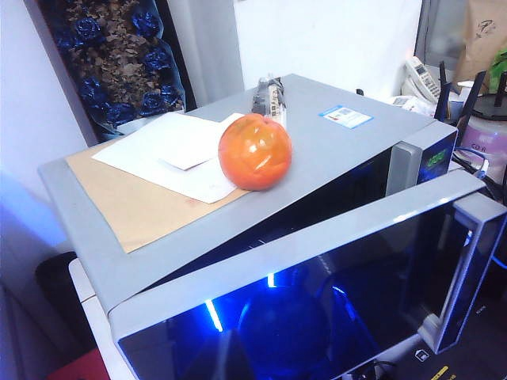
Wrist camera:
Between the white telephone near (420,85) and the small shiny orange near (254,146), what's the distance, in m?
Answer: Just about 0.874 m.
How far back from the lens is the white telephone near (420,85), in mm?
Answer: I'd say 1036 mm.
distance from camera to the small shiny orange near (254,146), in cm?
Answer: 34.3 cm or so.
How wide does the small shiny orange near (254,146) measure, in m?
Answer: My estimate is 0.073 m.
